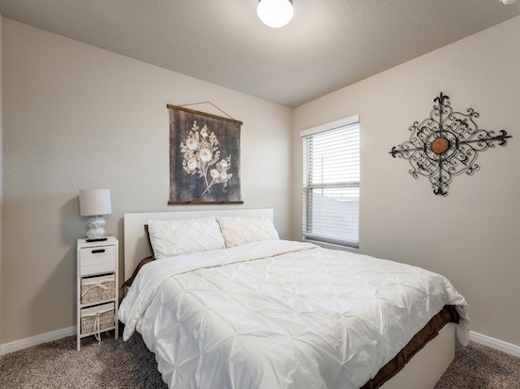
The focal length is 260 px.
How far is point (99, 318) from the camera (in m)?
2.047
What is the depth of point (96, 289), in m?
2.045
